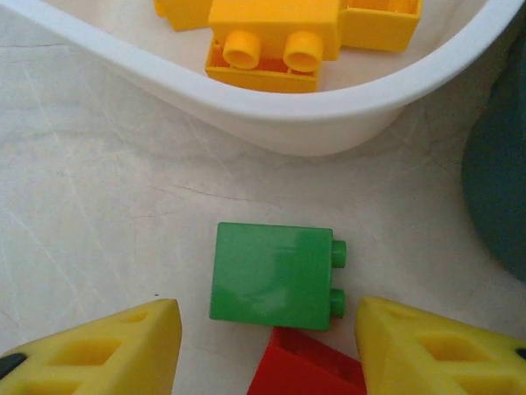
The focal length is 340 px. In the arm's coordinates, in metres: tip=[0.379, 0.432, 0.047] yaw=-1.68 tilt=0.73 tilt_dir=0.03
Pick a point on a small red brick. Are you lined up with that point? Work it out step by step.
Small red brick: at (305, 364)
Going straight down, the gripper lands at: (273, 311)
Offset right in the image ≈ 0.010 m
Offset up in the image ≈ -0.014 m
Image right, in the arm's axes = (cos(yaw), sin(yaw)) = (cos(-1.68), sin(-1.68)) = (-0.109, -0.994)
Image up, in the arm's axes = (-sin(yaw), cos(yaw)) = (0.994, -0.109)
Move = offset right · image right + offset up · image up = 0.010 · (-0.109, -0.994) + (-0.014) · (0.994, -0.109) = (-0.015, -0.008) m
Goal = tip + move = (0.379, 0.432) + (-0.015, -0.008) = (0.364, 0.424) m
Length of the move = √((-0.015)² + (-0.008)²) = 0.017 m
Lined up (within 0.02 m)? 0.017 < 0.02, so yes
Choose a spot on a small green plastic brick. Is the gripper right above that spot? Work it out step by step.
Small green plastic brick: at (270, 269)
Going straight down, the gripper lands at: (273, 311)
Offset right in the image ≈ 0.000 m
Offset up in the image ≈ 0.013 m
Image right, in the arm's axes = (cos(yaw), sin(yaw)) = (cos(-1.68), sin(-1.68)) = (-0.109, -0.994)
Image up, in the arm's axes = (-sin(yaw), cos(yaw)) = (0.994, -0.109)
Move = offset right · image right + offset up · image up = 0.000 · (-0.109, -0.994) + 0.013 · (0.994, -0.109) = (0.013, -0.001) m
Goal = tip + move = (0.379, 0.432) + (0.013, -0.001) = (0.392, 0.431) m
Length of the move = √(0.013² + (-0.001)²) = 0.013 m
Lined up (within 0.02 m)? 0.013 < 0.02, so yes
